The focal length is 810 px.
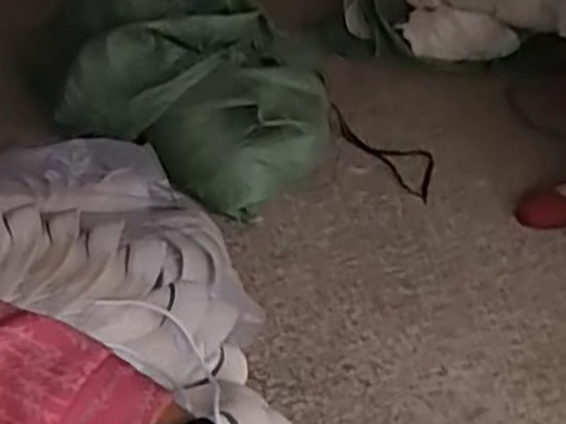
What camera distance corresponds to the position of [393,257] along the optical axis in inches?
48.53

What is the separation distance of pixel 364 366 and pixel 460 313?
17.8 centimetres

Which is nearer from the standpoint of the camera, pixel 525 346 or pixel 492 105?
pixel 525 346

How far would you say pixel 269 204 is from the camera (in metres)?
1.238

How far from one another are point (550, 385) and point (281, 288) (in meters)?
0.373

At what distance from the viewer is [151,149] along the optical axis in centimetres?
112.5

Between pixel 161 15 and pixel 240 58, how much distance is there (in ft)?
0.450

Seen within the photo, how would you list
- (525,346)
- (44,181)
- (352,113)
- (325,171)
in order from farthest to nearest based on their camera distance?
1. (352,113)
2. (325,171)
3. (525,346)
4. (44,181)

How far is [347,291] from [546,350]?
27.9cm

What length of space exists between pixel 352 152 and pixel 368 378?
0.454 meters

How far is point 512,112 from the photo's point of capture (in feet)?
5.163

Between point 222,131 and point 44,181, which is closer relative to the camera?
point 44,181

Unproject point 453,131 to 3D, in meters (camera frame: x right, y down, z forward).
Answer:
(0.321, -0.154, 1.573)

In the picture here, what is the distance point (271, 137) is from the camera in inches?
46.55

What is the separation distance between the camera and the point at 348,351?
3.560 ft

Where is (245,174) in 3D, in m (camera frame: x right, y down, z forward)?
(-0.055, -0.055, 1.178)

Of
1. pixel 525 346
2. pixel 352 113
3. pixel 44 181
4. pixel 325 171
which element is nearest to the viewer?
pixel 44 181

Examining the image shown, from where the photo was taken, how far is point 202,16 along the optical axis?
1157 mm

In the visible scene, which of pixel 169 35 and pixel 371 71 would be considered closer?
pixel 169 35

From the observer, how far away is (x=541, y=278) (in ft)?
4.091

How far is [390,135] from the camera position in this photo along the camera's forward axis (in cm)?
156.5

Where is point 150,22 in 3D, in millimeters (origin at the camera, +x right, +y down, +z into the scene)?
(-190, -273, 1151)

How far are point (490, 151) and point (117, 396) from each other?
1338 mm
